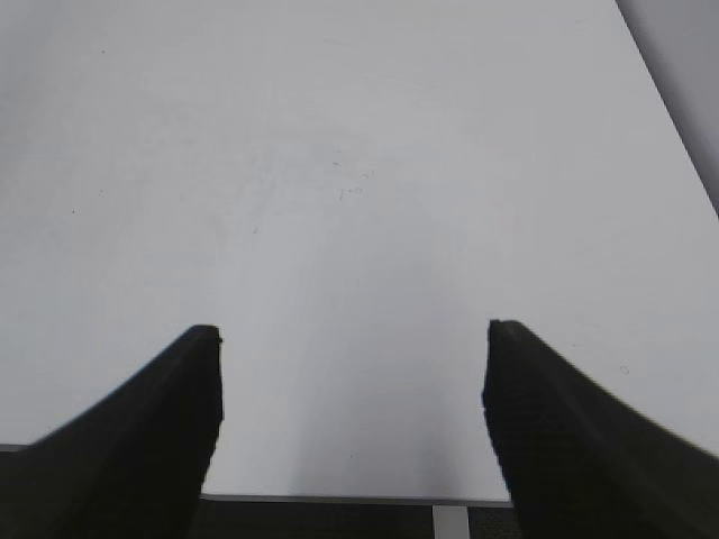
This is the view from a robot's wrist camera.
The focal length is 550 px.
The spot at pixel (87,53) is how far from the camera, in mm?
The spot at pixel (87,53) sits about 538 millimeters away.
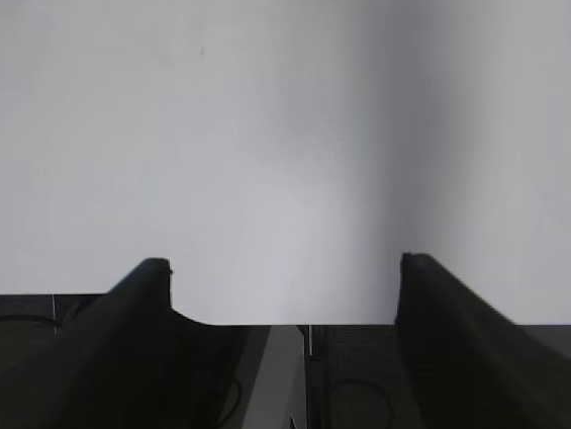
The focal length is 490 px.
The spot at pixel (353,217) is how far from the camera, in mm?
The spot at pixel (353,217) sits about 315 millimeters away.
